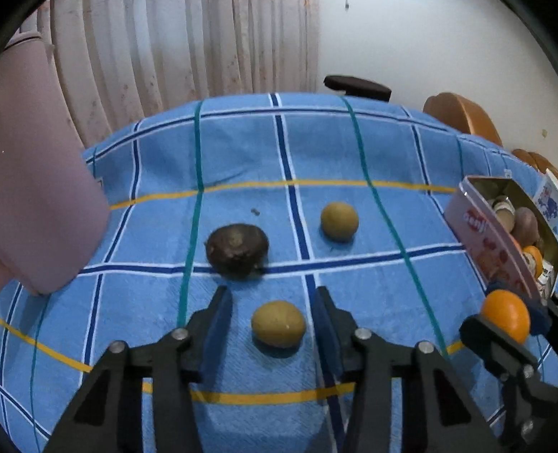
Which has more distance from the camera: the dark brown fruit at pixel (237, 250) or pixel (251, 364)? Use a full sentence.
Of pixel (251, 364) and the dark brown fruit at pixel (237, 250), the more distant from the viewpoint is the dark brown fruit at pixel (237, 250).
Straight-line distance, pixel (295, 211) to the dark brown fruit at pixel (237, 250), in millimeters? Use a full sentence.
The dark brown fruit at pixel (237, 250) lies at a distance from pixel (295, 211) of about 69 mm.
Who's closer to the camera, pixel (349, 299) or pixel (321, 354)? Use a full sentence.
Between pixel (321, 354) and pixel (349, 299), the nearer to the camera turns out to be pixel (321, 354).
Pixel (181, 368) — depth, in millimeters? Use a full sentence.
Pixel (181, 368) sits 57 mm from the camera.
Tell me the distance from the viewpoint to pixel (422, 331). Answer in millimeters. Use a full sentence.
The image puts pixel (422, 331) at a depth of 106 mm.
